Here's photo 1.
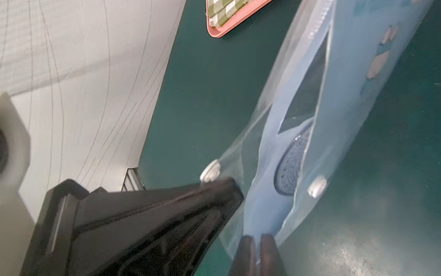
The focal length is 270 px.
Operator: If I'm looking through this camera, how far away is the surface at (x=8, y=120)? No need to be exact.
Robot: approx. 106 millimetres
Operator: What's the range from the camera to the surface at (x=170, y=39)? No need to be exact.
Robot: approx. 604 millimetres
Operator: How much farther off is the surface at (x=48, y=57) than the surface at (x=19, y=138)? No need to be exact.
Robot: approx. 399 millimetres
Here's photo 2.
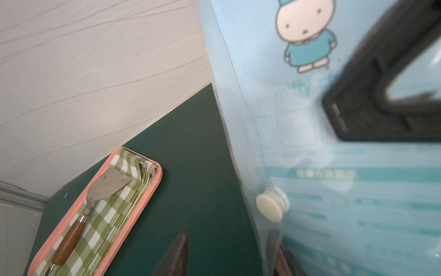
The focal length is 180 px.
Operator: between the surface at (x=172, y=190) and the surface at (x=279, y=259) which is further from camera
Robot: the surface at (x=172, y=190)
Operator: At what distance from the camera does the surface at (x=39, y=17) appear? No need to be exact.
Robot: approx. 337 millimetres
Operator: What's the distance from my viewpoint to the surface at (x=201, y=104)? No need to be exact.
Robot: approx. 455 millimetres
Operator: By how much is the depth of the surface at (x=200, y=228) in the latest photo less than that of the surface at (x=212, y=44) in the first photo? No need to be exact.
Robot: 200 millimetres
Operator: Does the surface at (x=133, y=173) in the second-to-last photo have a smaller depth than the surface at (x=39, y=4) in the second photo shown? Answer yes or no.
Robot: no
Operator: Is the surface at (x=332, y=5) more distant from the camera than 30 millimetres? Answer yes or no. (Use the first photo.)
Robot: yes
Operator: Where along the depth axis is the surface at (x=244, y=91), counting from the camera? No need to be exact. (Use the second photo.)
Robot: approx. 79 millimetres
